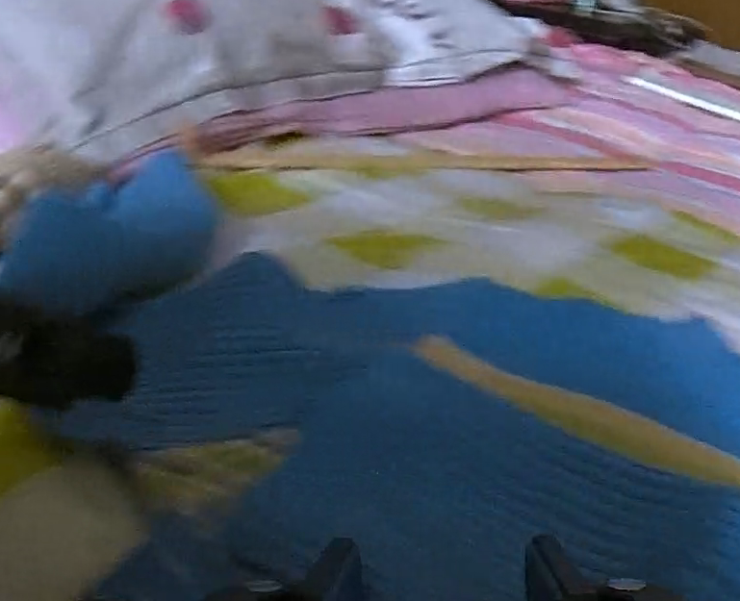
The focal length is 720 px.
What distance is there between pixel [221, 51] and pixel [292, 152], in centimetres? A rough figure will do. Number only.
10
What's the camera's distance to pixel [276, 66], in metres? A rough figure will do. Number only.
0.56
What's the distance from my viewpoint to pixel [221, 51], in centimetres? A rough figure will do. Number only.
52
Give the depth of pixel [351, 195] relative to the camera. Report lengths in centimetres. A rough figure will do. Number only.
45
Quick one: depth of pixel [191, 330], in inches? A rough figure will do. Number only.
10
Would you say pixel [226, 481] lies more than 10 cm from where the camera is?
yes
